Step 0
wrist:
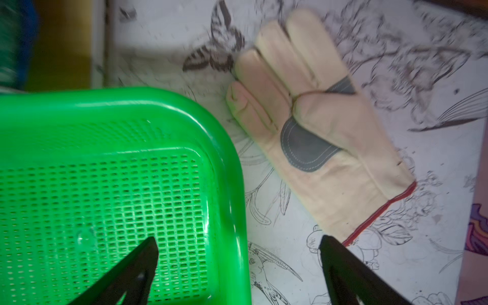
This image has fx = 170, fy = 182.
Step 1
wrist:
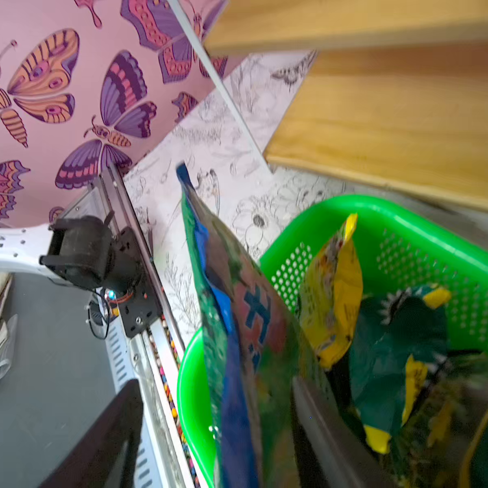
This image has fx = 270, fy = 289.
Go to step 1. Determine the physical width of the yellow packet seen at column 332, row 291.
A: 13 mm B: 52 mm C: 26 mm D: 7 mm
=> B
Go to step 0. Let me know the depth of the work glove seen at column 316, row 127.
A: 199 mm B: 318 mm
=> A
